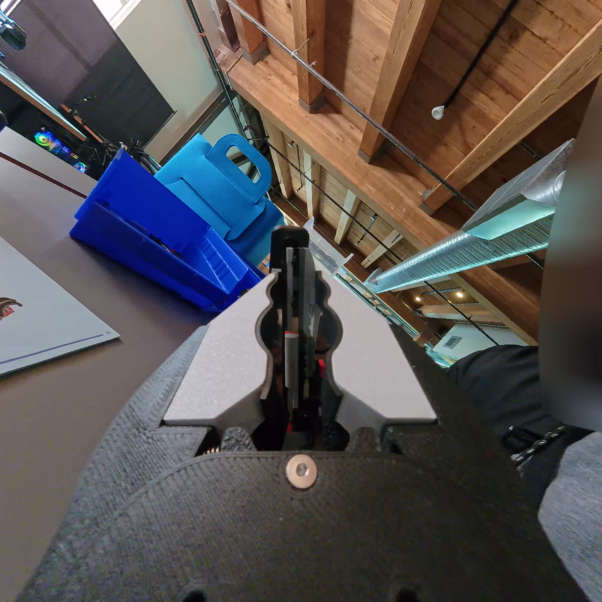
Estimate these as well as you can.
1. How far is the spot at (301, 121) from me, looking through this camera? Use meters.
The depth is 3.99 m.
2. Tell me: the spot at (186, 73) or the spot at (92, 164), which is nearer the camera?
That's the spot at (92, 164).
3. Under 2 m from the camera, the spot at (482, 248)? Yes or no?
No.
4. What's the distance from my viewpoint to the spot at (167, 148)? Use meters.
The depth is 4.54 m.
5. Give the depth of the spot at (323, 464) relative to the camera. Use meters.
The camera is 0.05 m from the spot at (323, 464).
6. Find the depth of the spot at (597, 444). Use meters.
I'd say 0.21 m.
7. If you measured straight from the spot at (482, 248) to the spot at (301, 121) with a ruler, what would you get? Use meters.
It's about 3.30 m.
